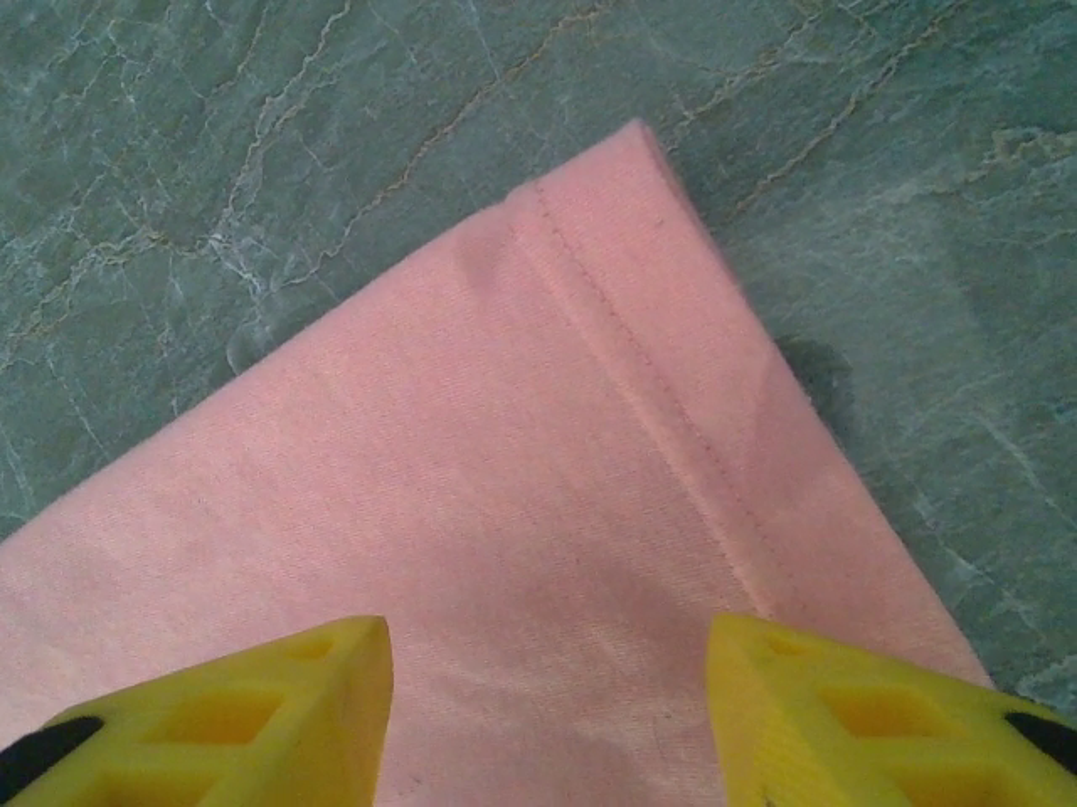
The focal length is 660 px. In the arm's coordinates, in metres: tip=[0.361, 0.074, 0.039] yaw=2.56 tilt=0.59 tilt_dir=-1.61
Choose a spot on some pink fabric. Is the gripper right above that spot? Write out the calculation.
Pink fabric: pixel (544, 453)
Spot straight below the gripper: (584, 610)
Gap right in the picture ≈ -0.005 m
Gap up in the picture ≈ 0.027 m
Picture right, in the arm's axes = (cos(yaw), sin(yaw)) = (cos(2.56), sin(2.56)) = (-0.836, 0.549)
Picture up, in the arm's axes = (-sin(yaw), cos(yaw)) = (-0.549, -0.836)
Move = gap right × picture right + gap up × picture up = -0.005 × (-0.836, 0.549) + 0.027 × (-0.549, -0.836) = (-0.011, -0.025) m
Target = tip + move = (0.361, 0.074) + (-0.011, -0.025) = (0.350, 0.049) m
Distance to move = √((-0.011)² + (-0.025)²) = 0.027 m
Lined up (within 0.02 m)? 0.027 ≥ 0.02, so no
